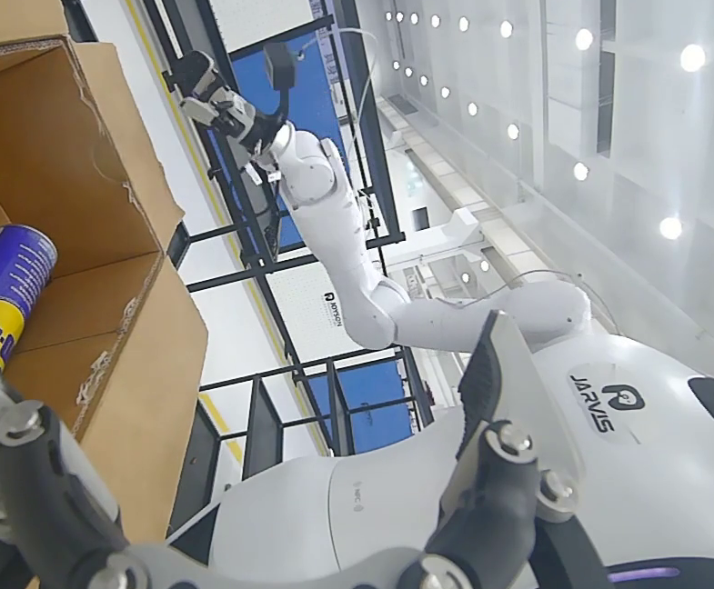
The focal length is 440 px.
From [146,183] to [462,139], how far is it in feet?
22.494

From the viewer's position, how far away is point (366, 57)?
2.912 ft

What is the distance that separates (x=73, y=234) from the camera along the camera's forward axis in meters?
0.437

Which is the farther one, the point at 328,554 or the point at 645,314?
the point at 645,314

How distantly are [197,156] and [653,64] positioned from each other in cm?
429.5

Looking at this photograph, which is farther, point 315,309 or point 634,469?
point 315,309

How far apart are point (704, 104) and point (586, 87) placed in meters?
1.145

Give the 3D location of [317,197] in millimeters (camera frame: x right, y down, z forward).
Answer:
(-63, -155, 702)

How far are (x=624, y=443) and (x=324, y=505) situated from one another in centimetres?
33.1

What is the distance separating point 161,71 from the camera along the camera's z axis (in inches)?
111.57

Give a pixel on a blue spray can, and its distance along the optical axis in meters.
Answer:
(1,292), 0.321 meters

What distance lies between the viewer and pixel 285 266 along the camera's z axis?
1.184m

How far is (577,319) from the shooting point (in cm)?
59.8

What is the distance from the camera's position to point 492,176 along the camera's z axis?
647.9cm

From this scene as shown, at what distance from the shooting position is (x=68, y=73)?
1.180ft

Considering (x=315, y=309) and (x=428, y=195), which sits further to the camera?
(x=428, y=195)

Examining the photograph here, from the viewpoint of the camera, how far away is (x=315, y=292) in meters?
3.585

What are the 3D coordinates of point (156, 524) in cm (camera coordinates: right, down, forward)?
(-15.3, 17.9, 31.1)
